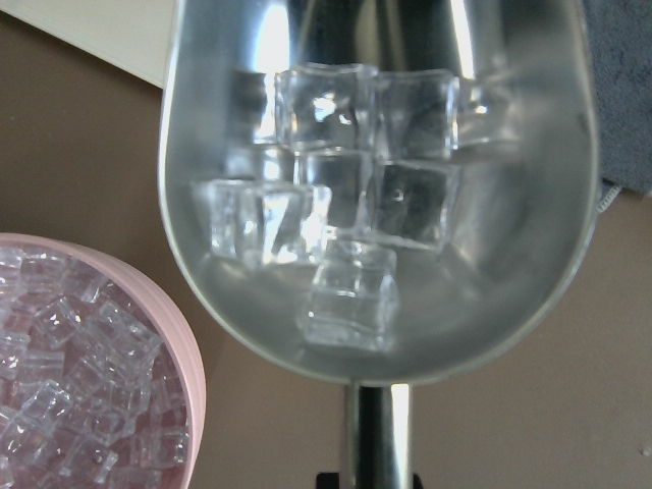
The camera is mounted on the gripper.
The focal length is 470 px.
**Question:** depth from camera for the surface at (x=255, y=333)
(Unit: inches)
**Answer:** It's roughly 3.4 inches from the lens.

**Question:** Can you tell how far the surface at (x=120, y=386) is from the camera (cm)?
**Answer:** Somewhere near 29.8 centimeters.

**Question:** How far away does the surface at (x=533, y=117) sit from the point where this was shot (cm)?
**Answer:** It's 13.1 centimeters away.

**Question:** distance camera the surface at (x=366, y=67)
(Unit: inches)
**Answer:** Close to 4.2 inches.

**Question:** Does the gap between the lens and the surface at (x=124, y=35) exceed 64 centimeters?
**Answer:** nope

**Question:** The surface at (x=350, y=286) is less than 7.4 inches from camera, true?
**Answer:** yep

